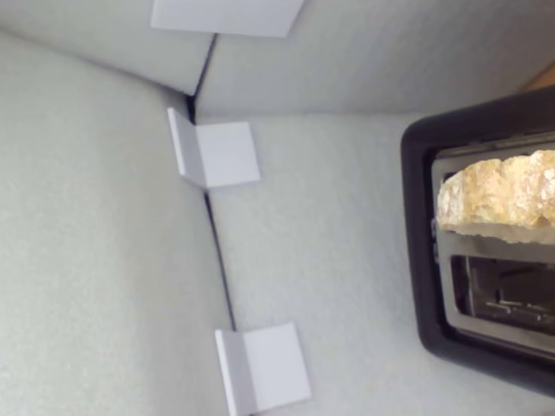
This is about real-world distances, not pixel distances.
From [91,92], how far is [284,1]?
0.597 ft

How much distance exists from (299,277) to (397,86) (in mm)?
260

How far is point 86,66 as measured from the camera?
50.6 cm

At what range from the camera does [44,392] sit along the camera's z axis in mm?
344

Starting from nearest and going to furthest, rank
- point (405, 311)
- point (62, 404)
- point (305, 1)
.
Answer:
point (62, 404) → point (305, 1) → point (405, 311)

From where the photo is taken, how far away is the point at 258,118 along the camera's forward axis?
666 mm

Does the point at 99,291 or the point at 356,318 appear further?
the point at 356,318

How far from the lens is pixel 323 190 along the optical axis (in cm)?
65.8

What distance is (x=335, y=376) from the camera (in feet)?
1.878

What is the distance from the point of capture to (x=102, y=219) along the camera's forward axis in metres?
0.444

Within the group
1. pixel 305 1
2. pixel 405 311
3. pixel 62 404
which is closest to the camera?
pixel 62 404

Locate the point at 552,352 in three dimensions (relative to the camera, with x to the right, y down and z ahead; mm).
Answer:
(208, 110, 419)

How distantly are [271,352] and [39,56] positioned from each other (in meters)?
0.334

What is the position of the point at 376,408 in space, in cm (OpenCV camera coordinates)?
(10.0, 20.3, 57.3)

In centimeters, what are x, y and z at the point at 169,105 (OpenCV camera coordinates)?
(-11.1, -10.6, 59.1)

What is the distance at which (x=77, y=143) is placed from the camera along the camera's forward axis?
1.498ft

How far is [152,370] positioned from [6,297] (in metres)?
0.113

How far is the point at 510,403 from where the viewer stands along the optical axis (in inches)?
24.44

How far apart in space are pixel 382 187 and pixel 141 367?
382mm

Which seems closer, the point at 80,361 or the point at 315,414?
the point at 80,361

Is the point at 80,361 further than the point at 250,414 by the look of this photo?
No

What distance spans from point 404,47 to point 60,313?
0.419m

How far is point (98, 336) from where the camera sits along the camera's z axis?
38.9 cm
